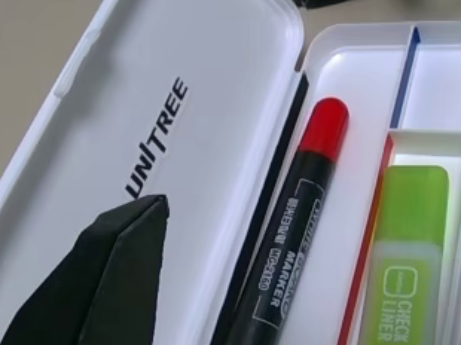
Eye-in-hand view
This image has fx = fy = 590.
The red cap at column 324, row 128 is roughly 0.6in across.
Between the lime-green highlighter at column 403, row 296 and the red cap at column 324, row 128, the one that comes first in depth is the lime-green highlighter.
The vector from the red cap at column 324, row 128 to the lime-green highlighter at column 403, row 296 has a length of 3.3in.
